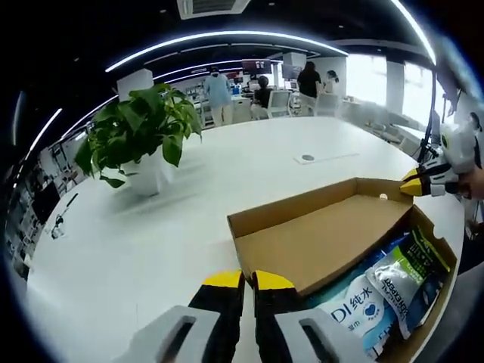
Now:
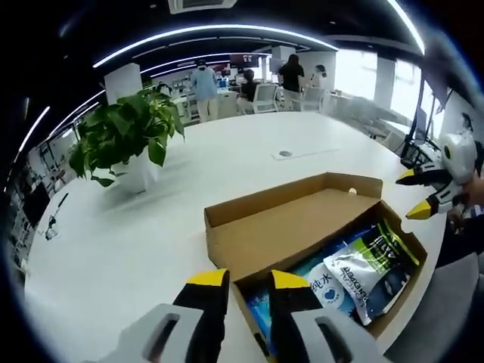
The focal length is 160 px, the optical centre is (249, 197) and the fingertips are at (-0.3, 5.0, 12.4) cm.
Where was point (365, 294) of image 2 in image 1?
[405, 306]
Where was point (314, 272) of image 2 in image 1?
[353, 286]
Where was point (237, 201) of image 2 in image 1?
[263, 207]
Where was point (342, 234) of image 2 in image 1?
[381, 243]
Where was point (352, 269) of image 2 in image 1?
[392, 281]
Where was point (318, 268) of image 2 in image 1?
[357, 282]
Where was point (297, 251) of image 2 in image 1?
[343, 264]
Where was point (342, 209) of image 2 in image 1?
[379, 216]
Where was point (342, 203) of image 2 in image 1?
[376, 209]
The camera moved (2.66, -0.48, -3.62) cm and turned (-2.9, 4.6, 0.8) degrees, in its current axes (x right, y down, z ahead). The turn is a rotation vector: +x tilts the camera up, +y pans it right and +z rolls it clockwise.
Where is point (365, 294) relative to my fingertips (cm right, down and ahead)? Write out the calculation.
Match in image 1: (405, 306)
Lens distortion: too large to triangulate
Depth ≈ 13.6 cm
Right of the camera ≈ 15.0 cm
Down from the camera ≈ 12.5 cm
From the fingertips = (right, down, depth) − fingertips = (15.0, 12.5, 13.6) − (-0.3, 5.0, 12.4) = (15.3, 7.5, 1.2) cm
Is that point where the fingertips would close? no
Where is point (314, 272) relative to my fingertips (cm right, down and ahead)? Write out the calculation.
Match in image 1: (353, 286)
Lens distortion: too large to triangulate
Depth ≈ 19.2 cm
Right of the camera ≈ 9.0 cm
Down from the camera ≈ 10.4 cm
From the fingertips = (right, down, depth) − fingertips = (9.0, 10.4, 19.2) − (-0.3, 5.0, 12.4) = (9.3, 5.4, 6.8) cm
Is that point where the fingertips would close? no
